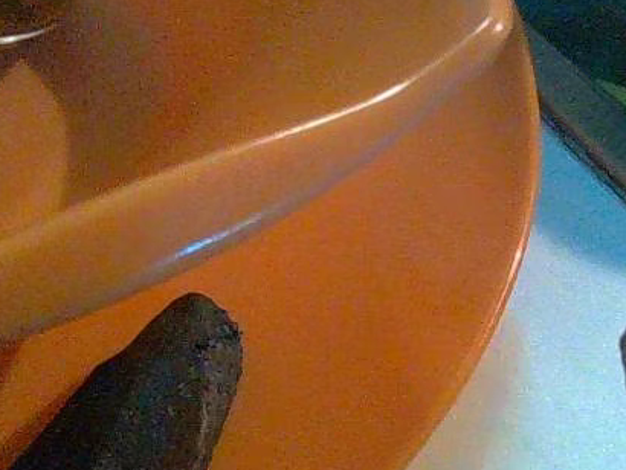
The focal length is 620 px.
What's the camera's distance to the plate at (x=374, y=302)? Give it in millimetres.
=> 111 mm.
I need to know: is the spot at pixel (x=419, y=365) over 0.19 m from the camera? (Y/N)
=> N.
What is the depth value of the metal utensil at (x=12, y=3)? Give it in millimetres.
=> 162 mm.
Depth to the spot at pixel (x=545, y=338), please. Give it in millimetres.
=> 132 mm.
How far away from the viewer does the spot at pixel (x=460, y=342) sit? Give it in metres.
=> 0.103 m.
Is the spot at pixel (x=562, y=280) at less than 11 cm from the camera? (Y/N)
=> N.
